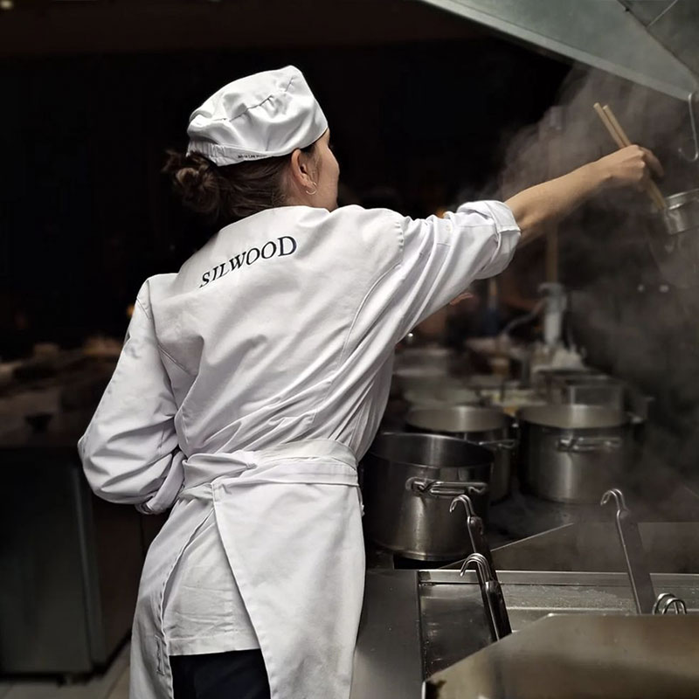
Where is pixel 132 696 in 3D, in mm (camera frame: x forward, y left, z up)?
(1019, 340, -543)

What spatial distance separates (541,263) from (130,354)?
3.20 metres

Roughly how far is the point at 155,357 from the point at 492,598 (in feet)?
2.09

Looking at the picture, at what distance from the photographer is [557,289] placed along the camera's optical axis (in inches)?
127

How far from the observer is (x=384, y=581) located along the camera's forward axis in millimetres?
1115

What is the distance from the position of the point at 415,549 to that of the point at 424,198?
278cm

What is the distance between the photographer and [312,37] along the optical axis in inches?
135

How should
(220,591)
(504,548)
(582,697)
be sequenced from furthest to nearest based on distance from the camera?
(504,548) → (220,591) → (582,697)

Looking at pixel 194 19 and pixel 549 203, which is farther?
pixel 194 19

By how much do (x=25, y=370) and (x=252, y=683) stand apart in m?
2.38

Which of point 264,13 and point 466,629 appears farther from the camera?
point 264,13

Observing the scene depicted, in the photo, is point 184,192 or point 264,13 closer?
point 184,192

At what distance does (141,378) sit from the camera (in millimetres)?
1051

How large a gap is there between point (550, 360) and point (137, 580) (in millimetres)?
2008

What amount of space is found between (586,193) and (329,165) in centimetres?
42

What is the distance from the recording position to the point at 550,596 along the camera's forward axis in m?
1.19

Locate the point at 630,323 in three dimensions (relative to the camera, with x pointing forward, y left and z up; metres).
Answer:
(2.44, -1.05, 0.10)

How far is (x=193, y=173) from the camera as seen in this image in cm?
101

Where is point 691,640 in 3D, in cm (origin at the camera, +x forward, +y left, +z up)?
(72, -38, -32)

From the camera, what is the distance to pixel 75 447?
2221 mm

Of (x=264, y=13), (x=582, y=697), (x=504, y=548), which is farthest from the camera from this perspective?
(x=264, y=13)

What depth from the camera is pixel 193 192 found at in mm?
1028

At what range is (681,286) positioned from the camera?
1.25m
